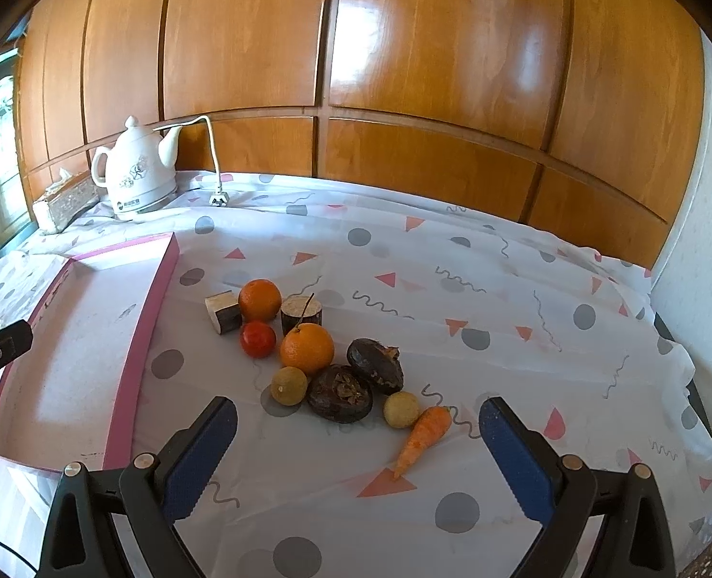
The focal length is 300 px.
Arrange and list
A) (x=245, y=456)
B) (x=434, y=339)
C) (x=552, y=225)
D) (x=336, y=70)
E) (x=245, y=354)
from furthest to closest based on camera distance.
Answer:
1. (x=552, y=225)
2. (x=336, y=70)
3. (x=434, y=339)
4. (x=245, y=354)
5. (x=245, y=456)

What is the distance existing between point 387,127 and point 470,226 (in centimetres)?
20.9

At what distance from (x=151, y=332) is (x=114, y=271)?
6.19 inches

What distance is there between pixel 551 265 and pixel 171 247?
1.618 ft

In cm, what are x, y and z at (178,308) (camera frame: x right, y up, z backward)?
(-17.3, -1.6, -25.0)

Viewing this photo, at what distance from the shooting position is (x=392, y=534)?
12.3cm

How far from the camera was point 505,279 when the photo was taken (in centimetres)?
32.5

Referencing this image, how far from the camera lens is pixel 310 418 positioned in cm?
18.5

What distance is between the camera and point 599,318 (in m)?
0.258

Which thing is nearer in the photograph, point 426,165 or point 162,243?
point 162,243

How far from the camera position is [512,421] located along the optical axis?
0.266 feet

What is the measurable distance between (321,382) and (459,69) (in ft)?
1.535

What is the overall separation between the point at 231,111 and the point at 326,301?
1.445 feet

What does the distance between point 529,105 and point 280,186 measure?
44.7 centimetres

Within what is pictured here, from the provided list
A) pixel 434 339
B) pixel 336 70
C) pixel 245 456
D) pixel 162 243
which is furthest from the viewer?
pixel 336 70

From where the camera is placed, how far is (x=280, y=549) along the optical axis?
11.0 cm

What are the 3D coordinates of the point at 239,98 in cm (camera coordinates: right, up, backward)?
(-21.2, 35.5, -42.8)

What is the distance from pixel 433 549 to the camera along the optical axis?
0.375 feet

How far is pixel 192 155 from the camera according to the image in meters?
0.506

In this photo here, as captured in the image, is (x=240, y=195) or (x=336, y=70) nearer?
(x=336, y=70)

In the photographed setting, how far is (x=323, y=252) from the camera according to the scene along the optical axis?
1.172 ft

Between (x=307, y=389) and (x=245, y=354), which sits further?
(x=245, y=354)

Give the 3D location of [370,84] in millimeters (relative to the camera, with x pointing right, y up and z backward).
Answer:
(23, 327, -387)
